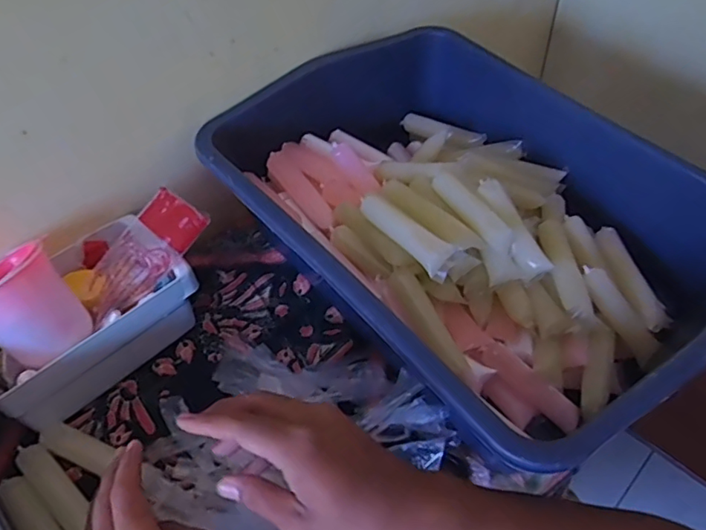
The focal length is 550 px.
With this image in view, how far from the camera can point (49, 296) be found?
49.6 centimetres

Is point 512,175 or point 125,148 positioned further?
point 512,175

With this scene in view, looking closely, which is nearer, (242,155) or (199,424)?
(199,424)

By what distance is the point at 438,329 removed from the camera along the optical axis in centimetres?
49.8

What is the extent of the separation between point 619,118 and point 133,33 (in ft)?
3.06

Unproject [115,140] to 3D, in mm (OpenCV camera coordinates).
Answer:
(-224, -118, 542)

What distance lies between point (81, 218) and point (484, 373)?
1.331 ft

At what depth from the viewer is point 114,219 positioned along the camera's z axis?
56.8 cm

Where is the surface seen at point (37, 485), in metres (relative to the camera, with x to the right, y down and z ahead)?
(-0.267, 0.188, 0.483)

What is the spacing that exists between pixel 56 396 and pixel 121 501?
19.6 centimetres

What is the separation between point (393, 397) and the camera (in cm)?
51.6

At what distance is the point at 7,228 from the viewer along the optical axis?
50.1cm

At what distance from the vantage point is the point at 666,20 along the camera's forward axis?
35.31 inches

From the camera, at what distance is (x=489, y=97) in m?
0.65

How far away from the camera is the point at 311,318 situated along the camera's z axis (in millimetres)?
604

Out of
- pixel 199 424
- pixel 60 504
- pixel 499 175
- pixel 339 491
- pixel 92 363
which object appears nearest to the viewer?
pixel 339 491

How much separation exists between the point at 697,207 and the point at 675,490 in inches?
25.99

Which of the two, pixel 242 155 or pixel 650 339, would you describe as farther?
pixel 242 155

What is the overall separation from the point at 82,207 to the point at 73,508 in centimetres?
26.8

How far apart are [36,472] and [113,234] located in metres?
0.23

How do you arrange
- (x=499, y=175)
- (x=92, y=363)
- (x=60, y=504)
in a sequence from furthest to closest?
(x=499, y=175) → (x=92, y=363) → (x=60, y=504)

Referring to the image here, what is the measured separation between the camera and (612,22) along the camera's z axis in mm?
1034

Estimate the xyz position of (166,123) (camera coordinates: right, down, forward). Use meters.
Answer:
(-0.184, -0.140, 0.566)
